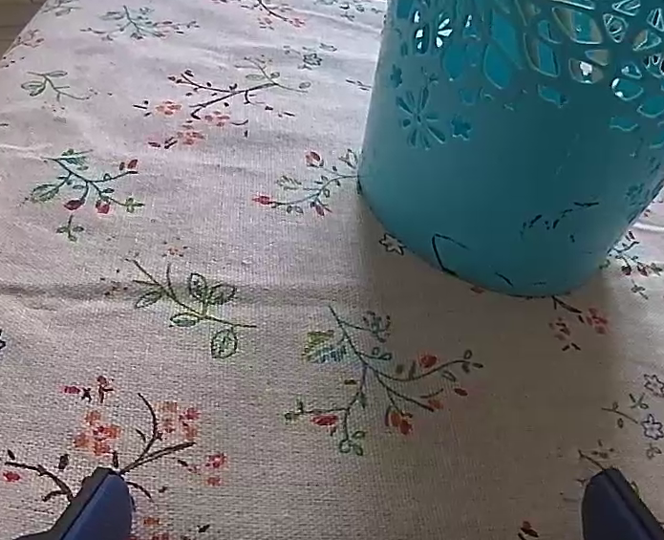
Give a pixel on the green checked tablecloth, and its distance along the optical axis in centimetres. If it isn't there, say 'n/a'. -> n/a
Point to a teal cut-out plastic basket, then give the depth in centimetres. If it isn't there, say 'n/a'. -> (587, 15), 12 cm
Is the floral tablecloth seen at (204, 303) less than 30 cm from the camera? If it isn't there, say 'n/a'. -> yes
